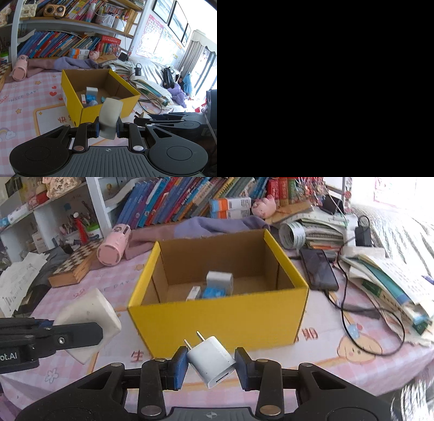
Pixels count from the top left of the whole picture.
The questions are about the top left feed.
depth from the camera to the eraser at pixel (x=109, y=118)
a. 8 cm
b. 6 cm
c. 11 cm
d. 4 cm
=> c. 11 cm
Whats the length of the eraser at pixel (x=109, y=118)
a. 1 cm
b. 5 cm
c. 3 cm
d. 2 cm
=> b. 5 cm
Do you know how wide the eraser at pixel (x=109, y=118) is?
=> 2 cm
